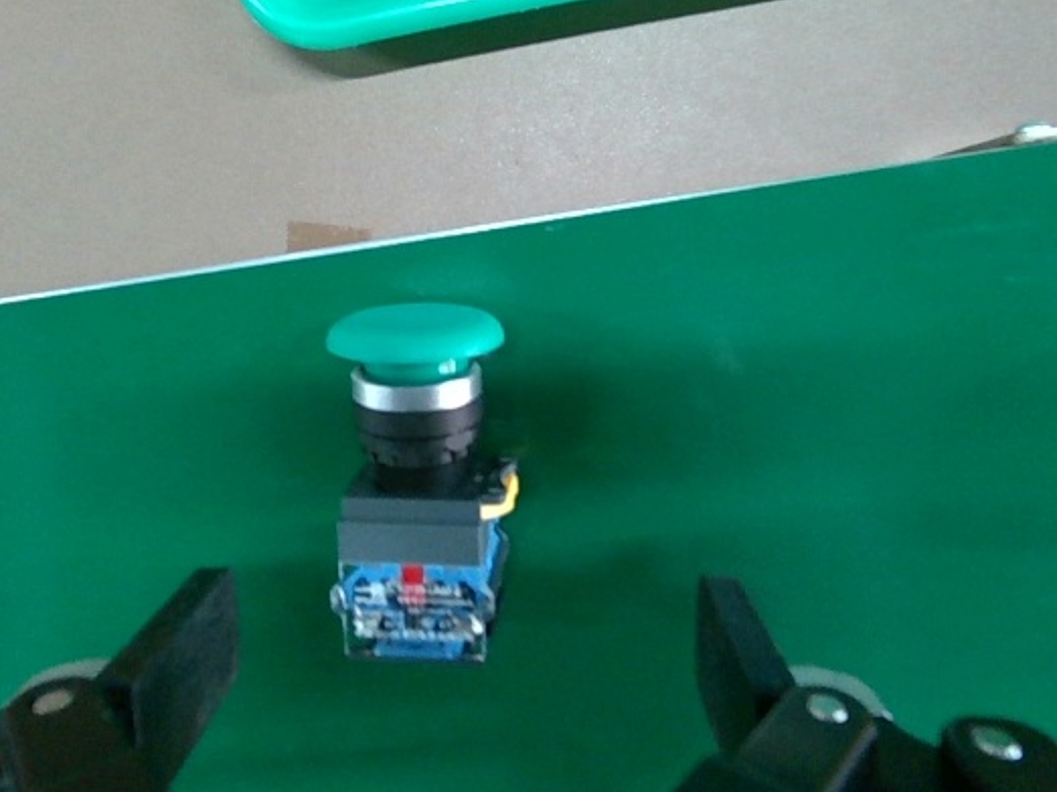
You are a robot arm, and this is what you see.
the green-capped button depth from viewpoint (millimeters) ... 178
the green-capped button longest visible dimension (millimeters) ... 42
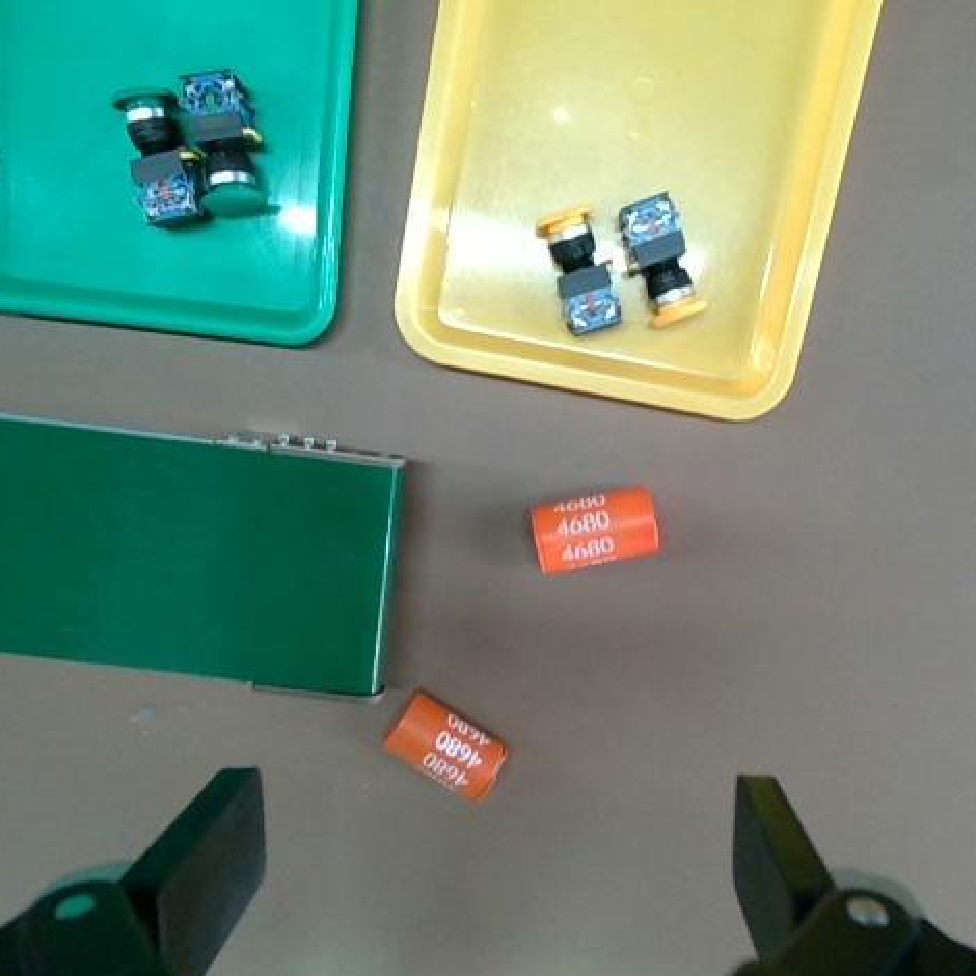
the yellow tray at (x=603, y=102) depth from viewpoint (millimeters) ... 521
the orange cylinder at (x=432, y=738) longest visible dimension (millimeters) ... 79
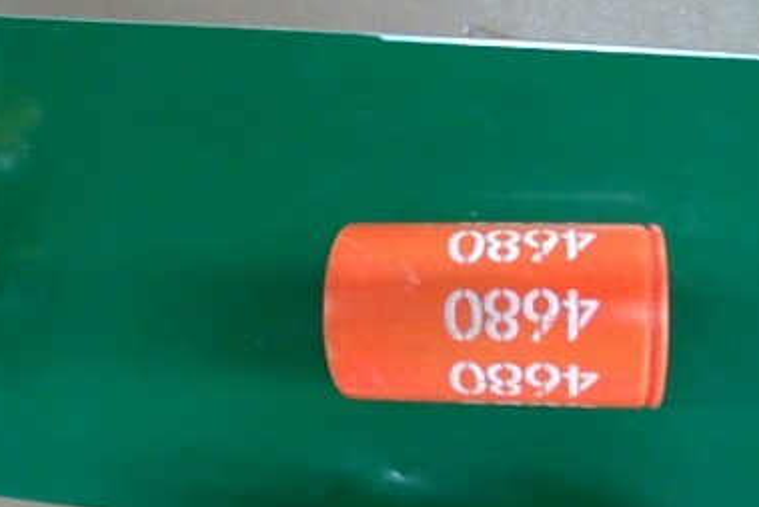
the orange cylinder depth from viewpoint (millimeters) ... 168
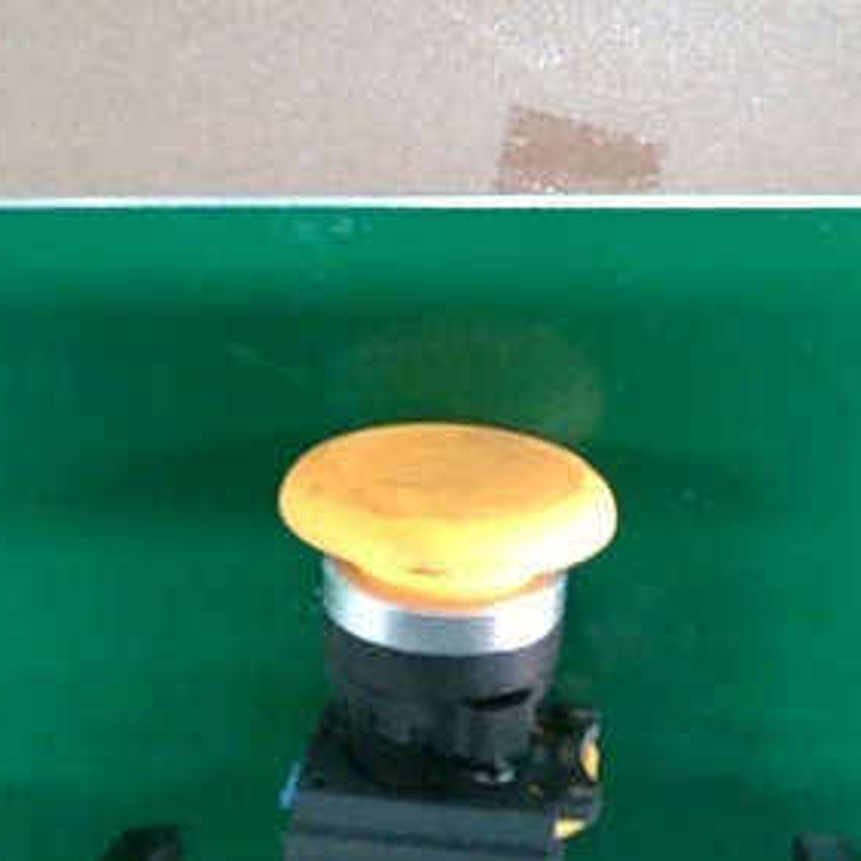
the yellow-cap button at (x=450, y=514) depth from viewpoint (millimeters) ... 136
